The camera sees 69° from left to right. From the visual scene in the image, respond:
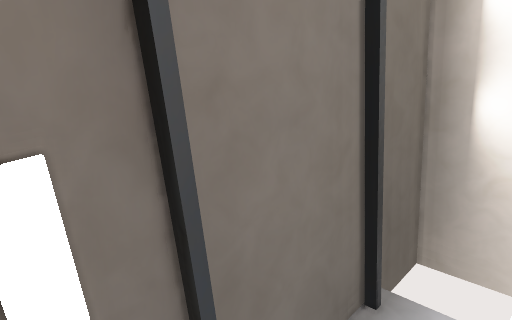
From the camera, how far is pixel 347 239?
3422 millimetres

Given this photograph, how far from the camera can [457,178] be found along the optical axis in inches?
164.04

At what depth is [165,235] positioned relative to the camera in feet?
6.537

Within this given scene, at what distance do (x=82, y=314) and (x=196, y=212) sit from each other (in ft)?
2.234

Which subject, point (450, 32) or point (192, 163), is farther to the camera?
point (450, 32)

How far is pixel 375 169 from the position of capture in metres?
3.319

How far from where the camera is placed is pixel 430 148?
4.284 metres

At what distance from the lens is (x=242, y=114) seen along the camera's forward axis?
224.5cm

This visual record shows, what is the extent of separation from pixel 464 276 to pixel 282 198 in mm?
3103

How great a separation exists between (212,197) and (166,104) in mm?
693

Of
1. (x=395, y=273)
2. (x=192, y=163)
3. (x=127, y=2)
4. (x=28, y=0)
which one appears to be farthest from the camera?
(x=395, y=273)

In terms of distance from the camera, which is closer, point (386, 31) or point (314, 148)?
point (314, 148)

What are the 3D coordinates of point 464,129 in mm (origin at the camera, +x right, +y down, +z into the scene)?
(2213, -324, 3970)

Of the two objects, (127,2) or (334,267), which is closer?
(127,2)

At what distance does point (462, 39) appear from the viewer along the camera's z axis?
3.744m

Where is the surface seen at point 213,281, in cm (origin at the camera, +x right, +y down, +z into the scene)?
(-26.1, 74.7, 230.0)

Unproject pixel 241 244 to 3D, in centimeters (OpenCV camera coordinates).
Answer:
(-9.4, 54.8, 242.5)

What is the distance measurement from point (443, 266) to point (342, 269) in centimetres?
190.7

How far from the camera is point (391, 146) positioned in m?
3.756

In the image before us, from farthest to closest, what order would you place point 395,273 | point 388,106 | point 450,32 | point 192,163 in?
1. point 395,273
2. point 450,32
3. point 388,106
4. point 192,163

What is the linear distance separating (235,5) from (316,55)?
0.806 metres

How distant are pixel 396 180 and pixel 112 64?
3217mm

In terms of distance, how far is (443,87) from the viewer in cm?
399.8
